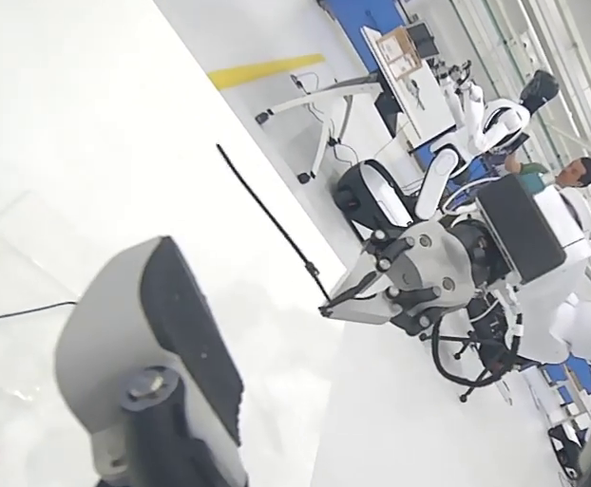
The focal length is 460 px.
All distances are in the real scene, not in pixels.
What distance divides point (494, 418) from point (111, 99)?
3714mm

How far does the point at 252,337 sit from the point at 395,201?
2.51 m

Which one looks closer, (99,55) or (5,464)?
(5,464)

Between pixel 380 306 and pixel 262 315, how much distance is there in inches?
10.05

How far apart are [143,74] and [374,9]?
17.545ft

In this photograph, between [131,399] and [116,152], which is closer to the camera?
[131,399]

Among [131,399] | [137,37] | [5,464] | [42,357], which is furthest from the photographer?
[137,37]

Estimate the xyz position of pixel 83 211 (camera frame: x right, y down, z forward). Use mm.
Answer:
(-170, -26, 414)

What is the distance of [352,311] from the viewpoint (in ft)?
1.02

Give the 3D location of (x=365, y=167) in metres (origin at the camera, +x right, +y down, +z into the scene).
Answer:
(0.441, -0.487, 2.889)

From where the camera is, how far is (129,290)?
0.308 ft

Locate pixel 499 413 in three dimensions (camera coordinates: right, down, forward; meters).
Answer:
(1.688, 1.450, 3.539)

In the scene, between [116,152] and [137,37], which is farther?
[137,37]

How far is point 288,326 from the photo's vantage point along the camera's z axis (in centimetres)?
57.6

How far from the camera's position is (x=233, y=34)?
9.570 ft

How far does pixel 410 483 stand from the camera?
6.551 ft

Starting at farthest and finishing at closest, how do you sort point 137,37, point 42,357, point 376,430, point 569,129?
point 569,129 → point 376,430 → point 137,37 → point 42,357

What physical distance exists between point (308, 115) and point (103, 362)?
335.9cm

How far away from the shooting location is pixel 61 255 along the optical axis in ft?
1.23

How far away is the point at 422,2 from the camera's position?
5176 millimetres

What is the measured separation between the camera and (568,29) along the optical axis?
15.174 feet

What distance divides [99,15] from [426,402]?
2.52 m

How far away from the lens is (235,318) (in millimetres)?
502
